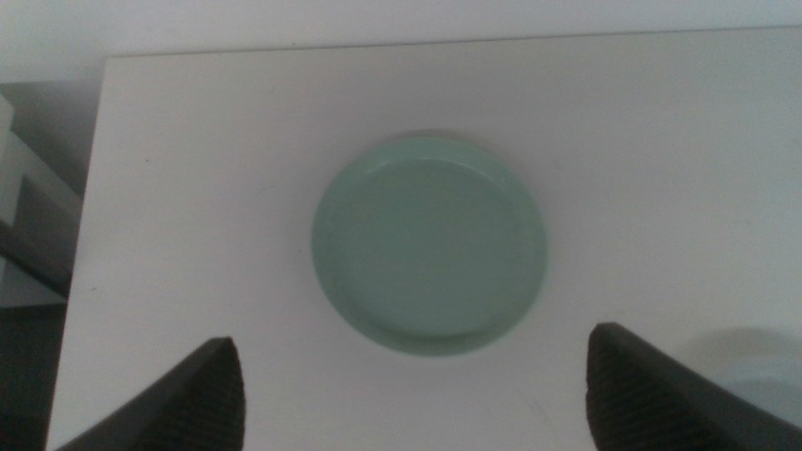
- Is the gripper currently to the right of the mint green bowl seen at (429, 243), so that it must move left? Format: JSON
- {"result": false}
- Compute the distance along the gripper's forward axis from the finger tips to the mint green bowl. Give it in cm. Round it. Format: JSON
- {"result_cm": 32}
